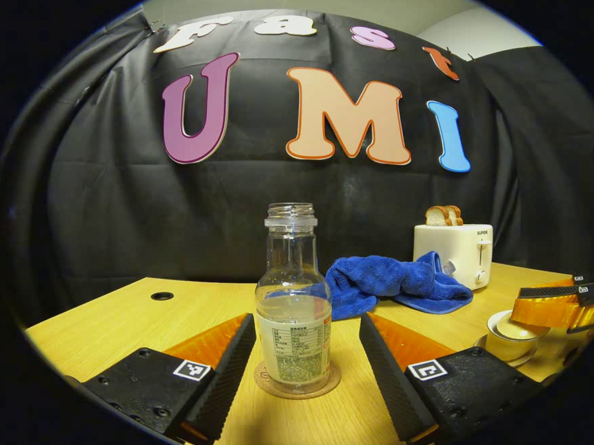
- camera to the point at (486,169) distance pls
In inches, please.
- Roughly 20in.
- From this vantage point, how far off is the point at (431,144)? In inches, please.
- Roughly 20in.
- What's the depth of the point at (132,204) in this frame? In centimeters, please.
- Roughly 46cm.
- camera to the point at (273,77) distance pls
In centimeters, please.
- Roughly 45cm.
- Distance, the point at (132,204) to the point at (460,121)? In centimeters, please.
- Roughly 107cm.
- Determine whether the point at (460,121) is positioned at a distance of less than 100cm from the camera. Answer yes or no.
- Yes.
